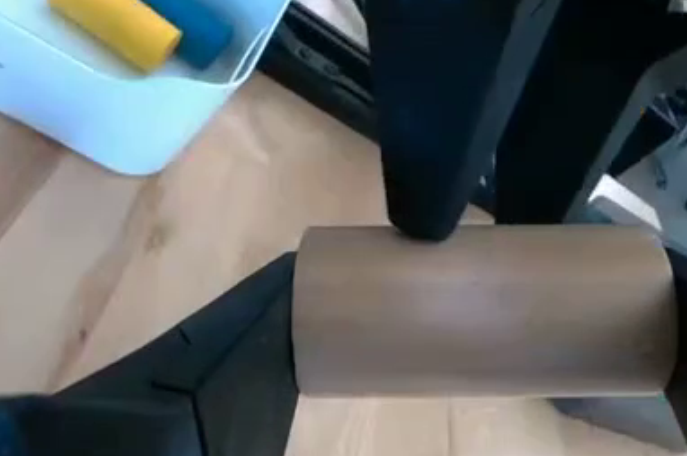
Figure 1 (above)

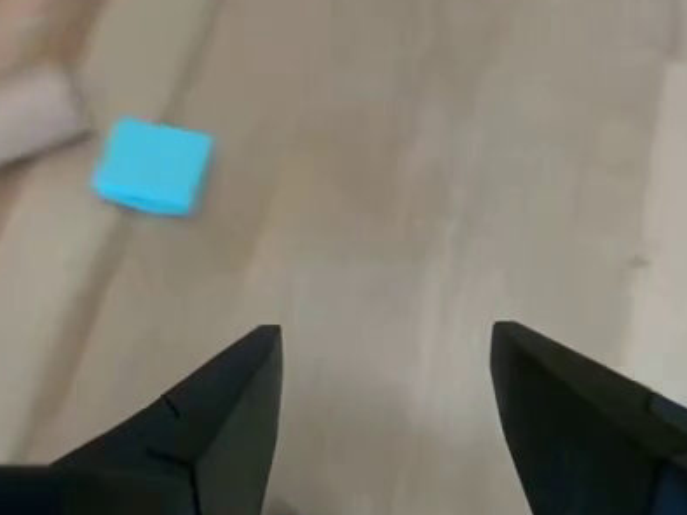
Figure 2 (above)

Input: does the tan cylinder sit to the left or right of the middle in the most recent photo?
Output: left
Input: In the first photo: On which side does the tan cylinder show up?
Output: right
